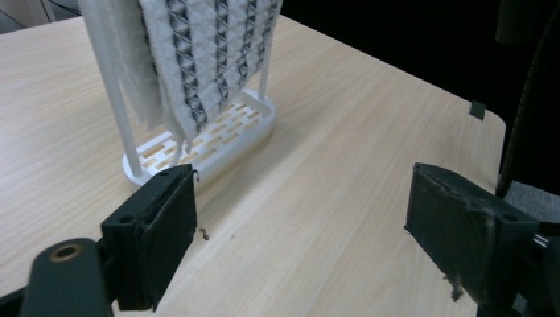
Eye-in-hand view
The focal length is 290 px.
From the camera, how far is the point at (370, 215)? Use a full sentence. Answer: From the lens, the point at (370, 215) is about 26.5 cm away.
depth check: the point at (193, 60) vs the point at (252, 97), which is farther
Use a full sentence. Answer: Out of the point at (193, 60) and the point at (252, 97), the one further from the camera is the point at (252, 97).
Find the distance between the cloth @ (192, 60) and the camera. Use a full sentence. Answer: The camera is separated from the cloth @ (192, 60) by 16.7 cm.
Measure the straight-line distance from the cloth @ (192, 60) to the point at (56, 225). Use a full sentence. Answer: The straight-line distance between the cloth @ (192, 60) and the point at (56, 225) is 16.5 cm.
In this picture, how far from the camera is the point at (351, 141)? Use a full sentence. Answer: By my estimate, the point at (351, 141) is 33.6 cm from the camera.
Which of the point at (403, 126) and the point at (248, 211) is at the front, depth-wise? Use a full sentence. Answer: In the comparison between the point at (403, 126) and the point at (248, 211), the closer to the camera is the point at (248, 211).
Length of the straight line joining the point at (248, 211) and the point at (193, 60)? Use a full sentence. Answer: Going straight from the point at (248, 211) to the point at (193, 60) covers 13.4 cm.
